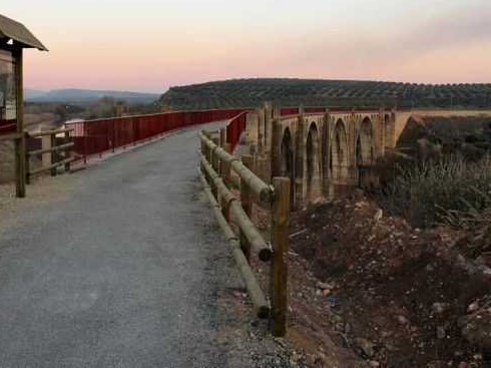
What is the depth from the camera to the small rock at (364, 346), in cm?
526.6
